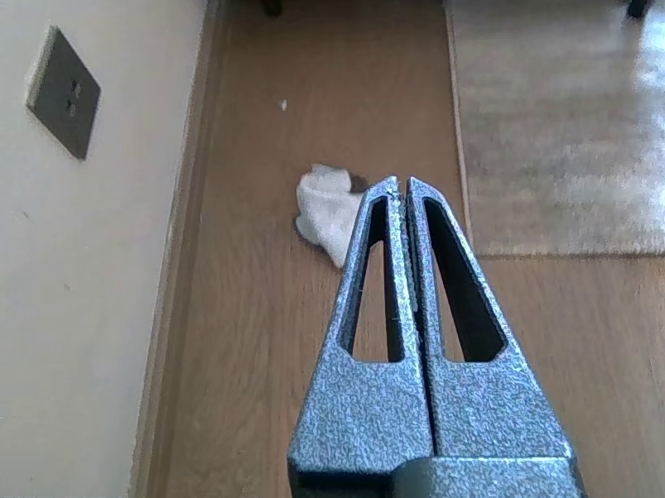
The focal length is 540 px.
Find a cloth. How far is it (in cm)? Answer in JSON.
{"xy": [325, 213], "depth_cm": 75.0}
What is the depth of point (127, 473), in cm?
59.3
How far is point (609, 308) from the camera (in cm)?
74.6
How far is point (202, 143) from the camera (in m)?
0.843
